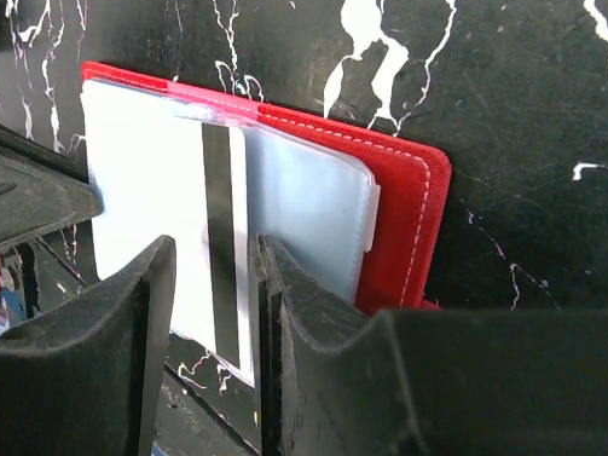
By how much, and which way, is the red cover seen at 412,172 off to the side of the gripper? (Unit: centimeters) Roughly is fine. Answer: right: 5 centimeters
